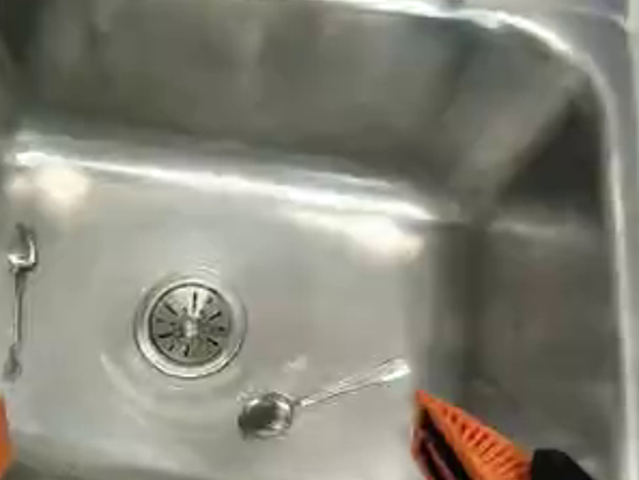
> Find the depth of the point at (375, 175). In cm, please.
around 56.0 centimetres
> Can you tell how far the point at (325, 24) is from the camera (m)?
around 0.416 metres
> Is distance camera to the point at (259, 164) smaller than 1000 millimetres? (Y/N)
Y
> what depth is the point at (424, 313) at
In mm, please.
around 537 millimetres
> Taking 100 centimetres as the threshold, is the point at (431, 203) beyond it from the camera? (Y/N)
N
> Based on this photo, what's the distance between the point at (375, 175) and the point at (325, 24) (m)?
around 0.181 metres
